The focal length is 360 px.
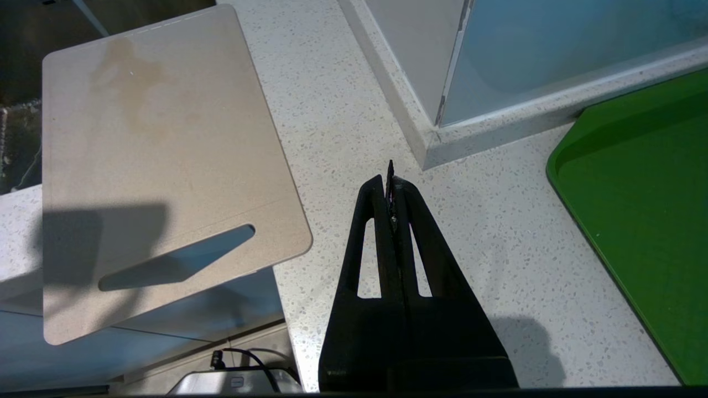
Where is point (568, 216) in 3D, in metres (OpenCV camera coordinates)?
(0.206, 0.017, 0.342)

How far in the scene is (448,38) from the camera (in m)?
0.27

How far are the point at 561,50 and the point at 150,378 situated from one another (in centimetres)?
126.7

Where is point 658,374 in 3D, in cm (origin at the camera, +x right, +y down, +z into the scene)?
(24.4, 14.1, 28.2)

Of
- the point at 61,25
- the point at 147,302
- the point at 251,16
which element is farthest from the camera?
the point at 61,25

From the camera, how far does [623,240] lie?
328mm

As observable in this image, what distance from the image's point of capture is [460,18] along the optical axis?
0.808 ft

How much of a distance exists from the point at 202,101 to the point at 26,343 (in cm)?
46.8

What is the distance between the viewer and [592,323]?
300 mm

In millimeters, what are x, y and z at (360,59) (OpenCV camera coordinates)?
(6, -172, 437)

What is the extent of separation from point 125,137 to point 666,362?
1.827 feet

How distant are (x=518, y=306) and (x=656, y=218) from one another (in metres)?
0.17

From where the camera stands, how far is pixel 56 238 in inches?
13.45

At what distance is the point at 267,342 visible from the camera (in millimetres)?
943

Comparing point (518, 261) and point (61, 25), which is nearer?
point (518, 261)

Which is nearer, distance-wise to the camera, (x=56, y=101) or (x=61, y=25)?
(x=56, y=101)

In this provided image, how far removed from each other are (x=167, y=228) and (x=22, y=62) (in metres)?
0.59

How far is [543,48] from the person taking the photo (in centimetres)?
30.0

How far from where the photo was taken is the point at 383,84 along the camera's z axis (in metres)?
0.40

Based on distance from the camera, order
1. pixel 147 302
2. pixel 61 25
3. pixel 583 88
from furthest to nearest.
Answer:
1. pixel 61 25
2. pixel 583 88
3. pixel 147 302

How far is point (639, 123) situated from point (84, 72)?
640mm

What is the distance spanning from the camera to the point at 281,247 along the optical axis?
13.21 inches

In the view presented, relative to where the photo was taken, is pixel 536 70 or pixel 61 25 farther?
pixel 61 25
